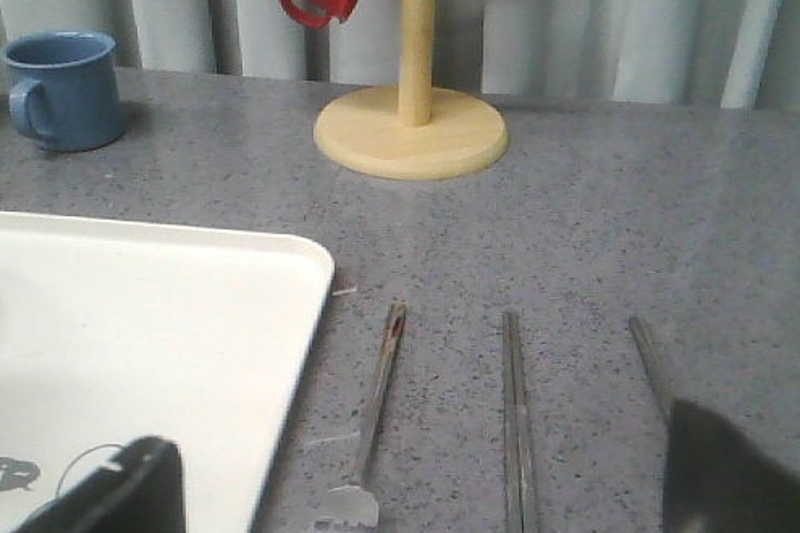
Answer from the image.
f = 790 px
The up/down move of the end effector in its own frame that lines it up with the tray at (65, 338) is 10 cm down.
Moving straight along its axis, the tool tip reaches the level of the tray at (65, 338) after 27 cm.
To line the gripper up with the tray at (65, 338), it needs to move 18 cm left.
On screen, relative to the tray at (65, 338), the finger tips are lower.
